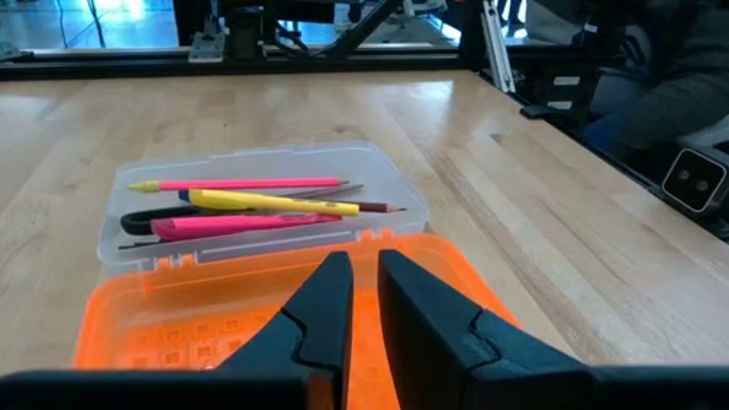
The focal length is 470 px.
the black pen at (131, 223) distance (gripper tips) (cm)	27
required lateral move for the yellow pencil	left
forward gap from the gripper tips along the gripper's pointing direction to the yellow pencil (cm)	24
the pink pen at (238, 225) depth value (cm)	34
